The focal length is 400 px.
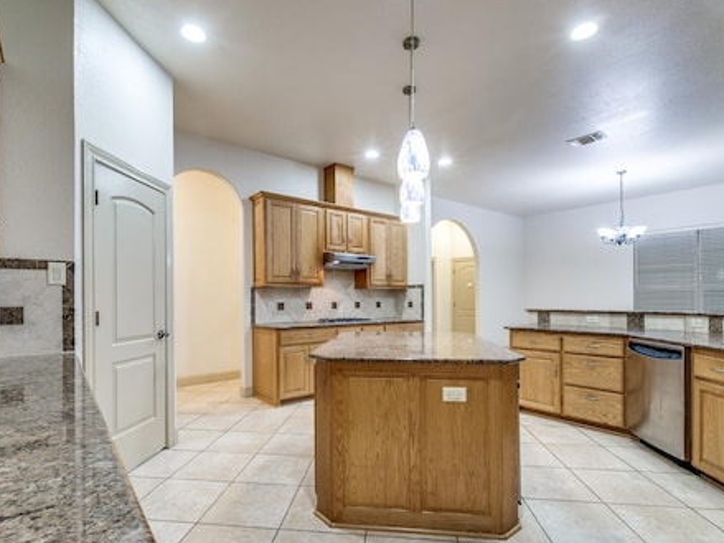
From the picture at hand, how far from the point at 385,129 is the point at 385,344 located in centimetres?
257

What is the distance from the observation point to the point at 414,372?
1.92 m

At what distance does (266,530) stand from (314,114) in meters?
3.34

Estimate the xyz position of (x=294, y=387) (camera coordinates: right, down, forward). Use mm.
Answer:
(-735, 1257, 4184)

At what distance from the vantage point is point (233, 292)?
554 cm

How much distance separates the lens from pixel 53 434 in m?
0.79

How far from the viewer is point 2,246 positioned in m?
1.94

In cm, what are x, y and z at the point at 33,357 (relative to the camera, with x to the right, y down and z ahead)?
(-160, 42, 186)

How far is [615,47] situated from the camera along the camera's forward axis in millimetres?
2911

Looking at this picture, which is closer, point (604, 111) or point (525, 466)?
point (525, 466)

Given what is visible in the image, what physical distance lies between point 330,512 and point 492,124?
3737 mm

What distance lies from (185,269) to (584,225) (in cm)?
674

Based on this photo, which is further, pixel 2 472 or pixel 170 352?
pixel 170 352

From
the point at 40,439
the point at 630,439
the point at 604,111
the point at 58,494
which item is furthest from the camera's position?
the point at 604,111

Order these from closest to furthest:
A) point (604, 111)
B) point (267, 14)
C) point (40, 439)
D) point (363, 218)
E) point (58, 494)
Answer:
point (58, 494), point (40, 439), point (267, 14), point (604, 111), point (363, 218)

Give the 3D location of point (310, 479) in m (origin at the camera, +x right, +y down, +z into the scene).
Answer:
(-0.33, 1.33, 2.43)

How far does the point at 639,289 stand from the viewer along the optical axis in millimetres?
6765

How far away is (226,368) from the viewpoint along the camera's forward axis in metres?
5.43

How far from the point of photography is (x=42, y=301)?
1.98m

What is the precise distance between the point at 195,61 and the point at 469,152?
10.1ft

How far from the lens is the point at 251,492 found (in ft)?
7.32

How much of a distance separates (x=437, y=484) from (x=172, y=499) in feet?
4.87

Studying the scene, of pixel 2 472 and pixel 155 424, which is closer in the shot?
pixel 2 472
